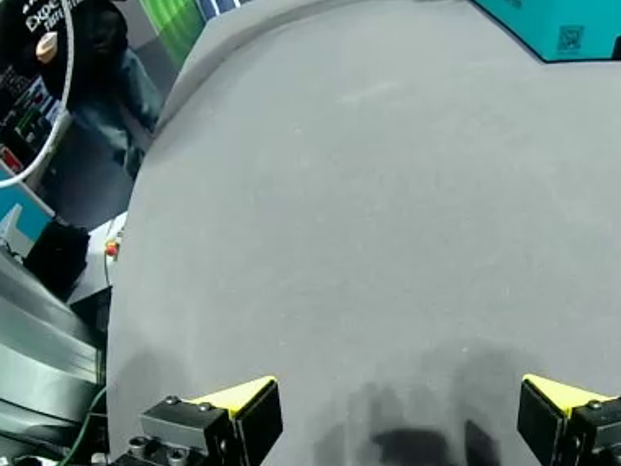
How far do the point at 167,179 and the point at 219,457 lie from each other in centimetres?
43.3

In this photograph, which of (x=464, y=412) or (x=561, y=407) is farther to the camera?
(x=464, y=412)

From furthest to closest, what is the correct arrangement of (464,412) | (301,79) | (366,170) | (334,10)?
(334,10) → (301,79) → (366,170) → (464,412)

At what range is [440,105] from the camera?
0.35 m

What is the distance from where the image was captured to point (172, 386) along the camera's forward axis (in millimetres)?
280

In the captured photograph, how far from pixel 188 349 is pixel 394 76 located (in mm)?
393

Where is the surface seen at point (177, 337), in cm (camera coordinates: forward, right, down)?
(30.5, -13.2, 9.4)

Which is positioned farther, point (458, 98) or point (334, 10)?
point (334, 10)

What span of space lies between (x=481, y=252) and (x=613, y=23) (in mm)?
410

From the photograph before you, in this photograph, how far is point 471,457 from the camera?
0.17m

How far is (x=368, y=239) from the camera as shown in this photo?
11.37 inches

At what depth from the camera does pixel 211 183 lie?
403 millimetres

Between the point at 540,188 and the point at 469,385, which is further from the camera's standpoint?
the point at 540,188

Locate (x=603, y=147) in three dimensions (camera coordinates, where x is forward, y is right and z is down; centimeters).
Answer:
(25.4, 29.2, -9.8)

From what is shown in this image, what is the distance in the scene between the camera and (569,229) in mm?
228

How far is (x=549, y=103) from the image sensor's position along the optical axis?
30.8 centimetres

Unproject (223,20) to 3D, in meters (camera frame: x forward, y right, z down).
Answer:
(0.830, -0.283, -0.591)

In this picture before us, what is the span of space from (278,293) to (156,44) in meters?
4.67

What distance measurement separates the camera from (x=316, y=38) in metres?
0.55

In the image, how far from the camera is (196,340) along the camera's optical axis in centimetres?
29.5

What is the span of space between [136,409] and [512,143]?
1.503 ft

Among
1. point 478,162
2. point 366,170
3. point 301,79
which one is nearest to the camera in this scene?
point 478,162

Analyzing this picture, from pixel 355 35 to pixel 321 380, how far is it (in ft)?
1.71
